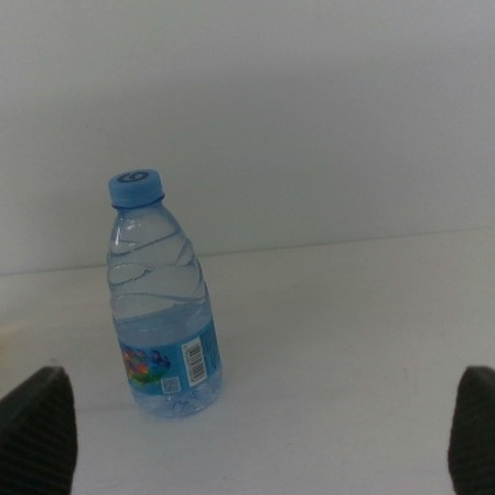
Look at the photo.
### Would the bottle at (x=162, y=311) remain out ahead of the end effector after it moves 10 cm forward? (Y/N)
Y

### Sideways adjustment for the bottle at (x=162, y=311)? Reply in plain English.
5.0 cm left.

